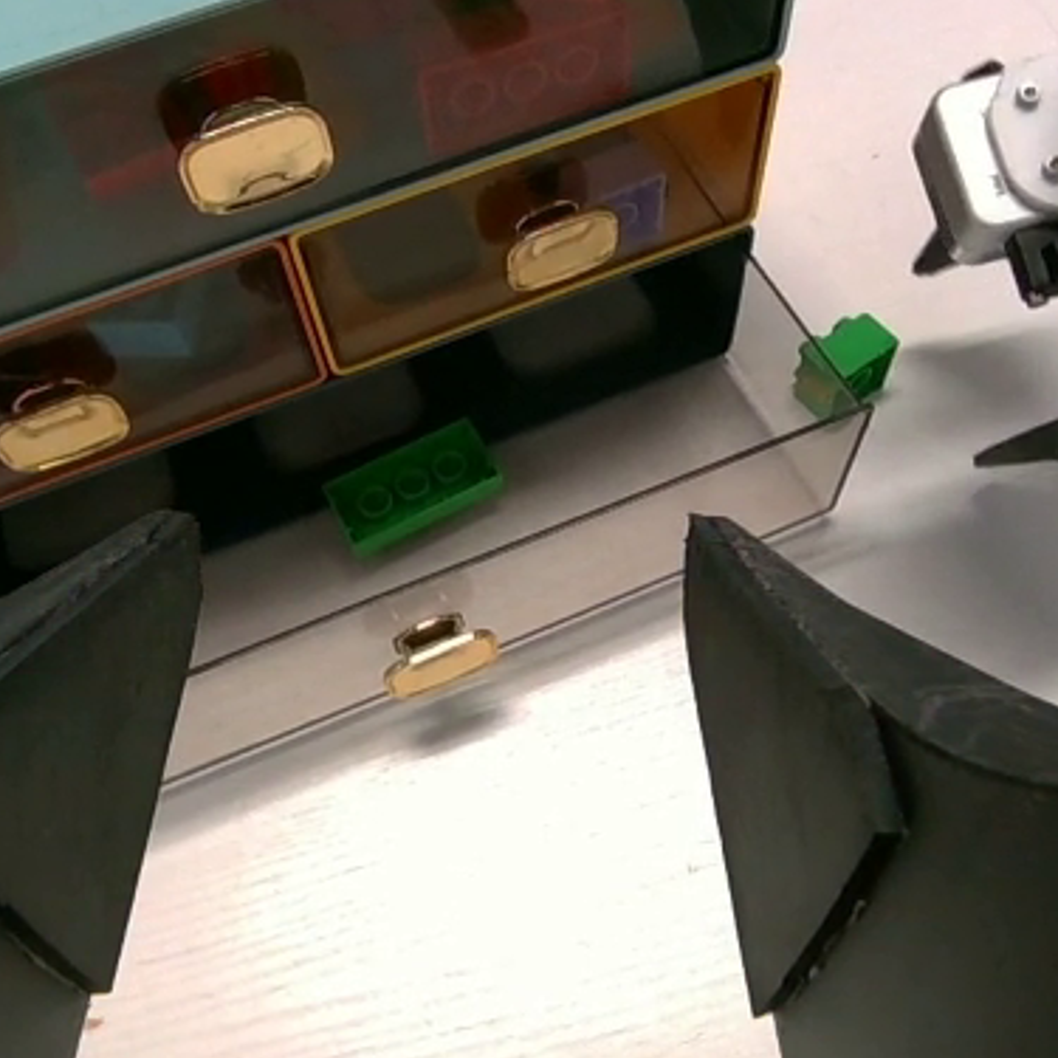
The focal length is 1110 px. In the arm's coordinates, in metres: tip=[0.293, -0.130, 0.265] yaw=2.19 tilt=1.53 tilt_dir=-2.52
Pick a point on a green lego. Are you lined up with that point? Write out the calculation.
Green lego: pixel (435, 475)
Going straight down, the gripper lands at: (506, 941)
Offset right in the image: about -0.025 m
Offset up in the image: about 0.164 m
Image right, in the arm's axes = (cos(yaw), sin(yaw)) = (cos(2.19), sin(2.19)) = (-0.580, 0.814)
Image up, in the arm's axes = (-sin(yaw), cos(yaw)) = (-0.814, -0.580)
Move = offset right * image right + offset up * image up = -0.025 * (-0.580, 0.814) + 0.164 * (-0.814, -0.580) = (-0.119, -0.115) m
New position = tip + move = (0.293, -0.130) + (-0.119, -0.115) = (0.174, -0.245) m
Length of the move = sqrt((-0.119)^2 + (-0.115)^2) = 0.165 m
Lined up (within 0.02 m)? 0.165 >= 0.02, so no
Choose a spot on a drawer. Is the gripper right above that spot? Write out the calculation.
Drawer: pixel (4, 418)
Going straight down, the gripper lands at: (506, 941)
Offset right in the image: about -0.147 m
Offset up in the image: about 0.122 m
Image right, in the arm's axes = (cos(yaw), sin(yaw)) = (cos(2.19), sin(2.19)) = (-0.580, 0.814)
Image up, in the arm's axes = (-sin(yaw), cos(yaw)) = (-0.814, -0.580)
Move = offset right * image right + offset up * image up = -0.147 * (-0.580, 0.814) + 0.122 * (-0.814, -0.580) = (-0.014, -0.190) m
New position = tip + move = (0.293, -0.130) + (-0.014, -0.190) = (0.279, -0.320) m
Length of the move = sqrt((-0.014)^2 + (-0.190)^2) = 0.191 m
Lined up (within 0.02 m)? 0.191 >= 0.02, so no
